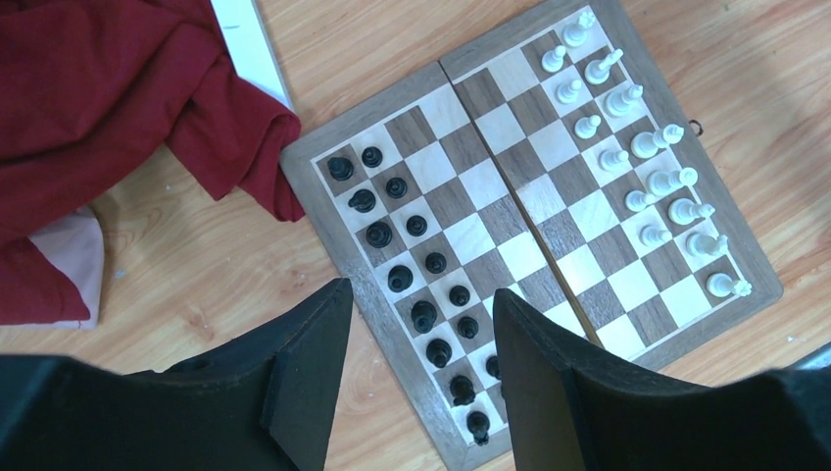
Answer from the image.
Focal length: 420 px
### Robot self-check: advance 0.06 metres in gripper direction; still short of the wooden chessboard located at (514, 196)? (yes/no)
yes

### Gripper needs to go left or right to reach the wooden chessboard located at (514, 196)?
right

